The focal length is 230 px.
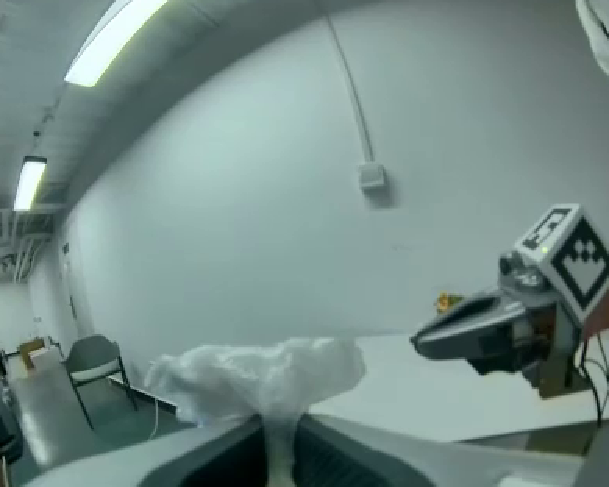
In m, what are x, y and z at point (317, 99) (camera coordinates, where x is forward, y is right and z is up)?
(0.953, 0.066, 0.600)

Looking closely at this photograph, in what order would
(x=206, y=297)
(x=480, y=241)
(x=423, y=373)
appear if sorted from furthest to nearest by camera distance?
(x=206, y=297)
(x=480, y=241)
(x=423, y=373)

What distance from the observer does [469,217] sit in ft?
2.475

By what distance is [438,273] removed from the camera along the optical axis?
2.565 ft

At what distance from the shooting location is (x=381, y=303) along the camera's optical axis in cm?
84.5

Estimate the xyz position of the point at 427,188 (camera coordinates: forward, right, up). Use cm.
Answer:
(80.8, 42.3, 20.2)

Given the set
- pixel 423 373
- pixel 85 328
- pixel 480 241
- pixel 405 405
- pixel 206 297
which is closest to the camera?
pixel 405 405

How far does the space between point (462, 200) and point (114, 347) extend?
226.3cm

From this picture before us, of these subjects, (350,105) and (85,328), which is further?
(85,328)

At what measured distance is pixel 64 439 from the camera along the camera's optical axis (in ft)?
2.528

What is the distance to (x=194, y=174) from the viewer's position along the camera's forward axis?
119.2 cm

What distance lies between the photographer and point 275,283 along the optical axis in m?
1.003

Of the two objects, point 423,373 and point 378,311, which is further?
point 378,311

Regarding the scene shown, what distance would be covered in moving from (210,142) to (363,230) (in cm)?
88.2

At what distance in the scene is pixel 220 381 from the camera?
88 millimetres

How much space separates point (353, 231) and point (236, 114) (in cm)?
79.9

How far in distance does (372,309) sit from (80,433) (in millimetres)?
2188

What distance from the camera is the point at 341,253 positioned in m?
0.906

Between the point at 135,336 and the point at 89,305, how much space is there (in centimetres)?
97.8

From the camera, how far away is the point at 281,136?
3.302ft

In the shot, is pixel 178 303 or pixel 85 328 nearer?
pixel 178 303

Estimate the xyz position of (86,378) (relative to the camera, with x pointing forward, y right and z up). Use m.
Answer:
(1.105, -1.626, -0.935)

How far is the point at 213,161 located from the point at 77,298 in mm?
2536
